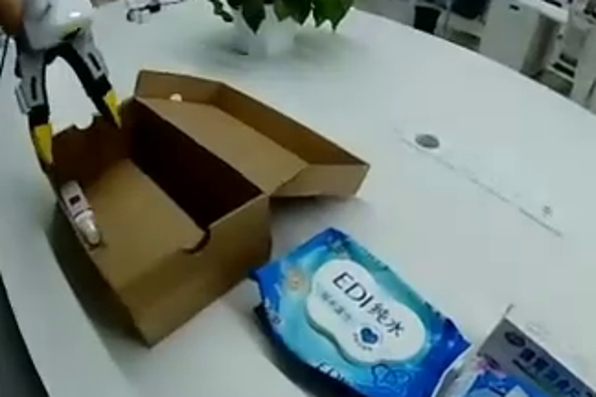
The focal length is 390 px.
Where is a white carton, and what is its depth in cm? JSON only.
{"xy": [519, 346], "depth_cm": 30.3}
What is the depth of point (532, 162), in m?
0.592
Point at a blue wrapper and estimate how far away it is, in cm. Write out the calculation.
Pixel: (335, 307)
Opposite edges: (274, 259), (436, 385)
Size in the image = sqrt((436 - 274)**2 + (385 - 259)**2) = 205 px
Physical size ~ 17.2 cm
Depth = focal length * physical size / size in the image = 390 * 17.2 / 205 = 32.7 cm
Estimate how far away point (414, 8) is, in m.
3.381
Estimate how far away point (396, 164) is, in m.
0.529
